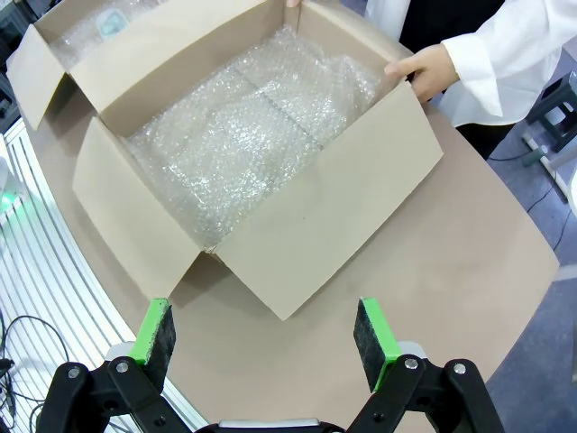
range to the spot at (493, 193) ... 18.6 in
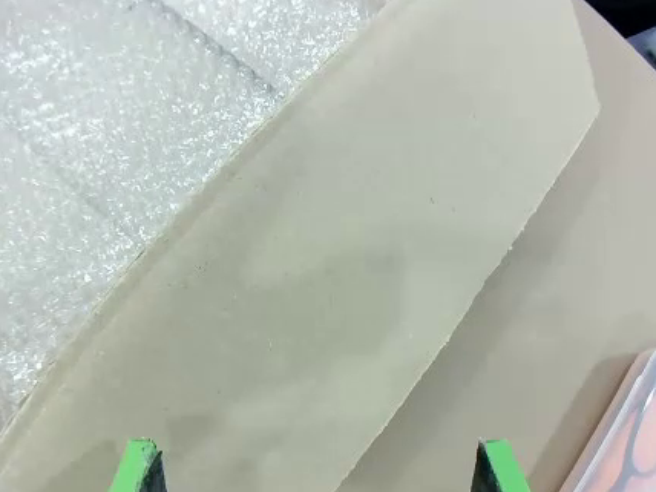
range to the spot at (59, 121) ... 9.0 in
